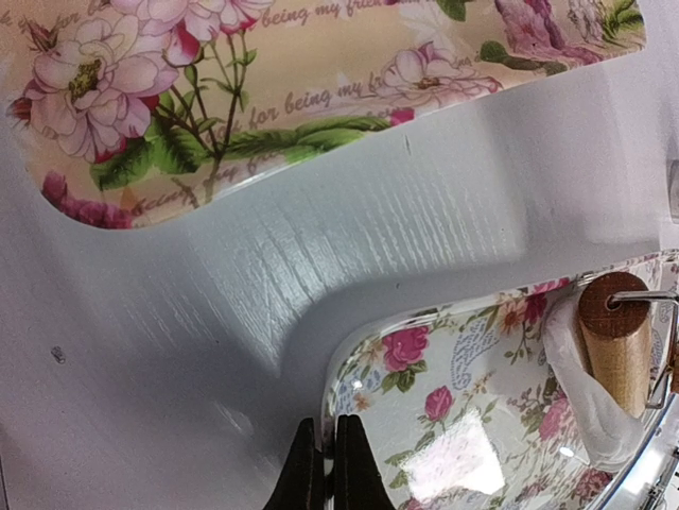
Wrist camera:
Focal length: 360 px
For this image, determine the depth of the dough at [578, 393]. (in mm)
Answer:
112
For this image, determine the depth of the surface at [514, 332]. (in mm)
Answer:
124
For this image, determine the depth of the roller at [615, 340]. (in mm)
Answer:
96
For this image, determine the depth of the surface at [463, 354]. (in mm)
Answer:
116
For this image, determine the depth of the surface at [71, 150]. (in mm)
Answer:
61
